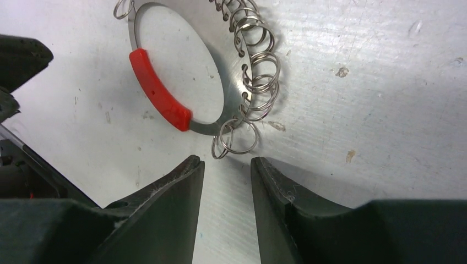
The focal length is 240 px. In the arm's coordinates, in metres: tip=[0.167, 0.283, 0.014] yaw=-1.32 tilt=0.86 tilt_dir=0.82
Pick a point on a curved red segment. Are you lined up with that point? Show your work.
Curved red segment: at (175, 113)
Where the gripper would land if lowered vertically: (237, 156)
Offset right in the image ≈ -0.050 m
Offset up in the image ≈ 0.026 m
Image right, in the arm's axes = (cos(yaw), sin(yaw)) = (cos(-1.32), sin(-1.32)) = (0.248, -0.969)
Image up, in the arm's axes = (-sin(yaw), cos(yaw)) = (0.969, 0.248)
Move = offset right × image right + offset up × image up = -0.050 × (0.248, -0.969) + 0.026 × (0.969, 0.248) = (0.013, 0.055) m
New position = tip + move = (0.167, 0.283) + (0.013, 0.055) = (0.180, 0.338) m
Length of the move = √(0.013² + 0.055²) = 0.057 m
Lined up (within 0.02 m)? 0.057 ≥ 0.02, so no
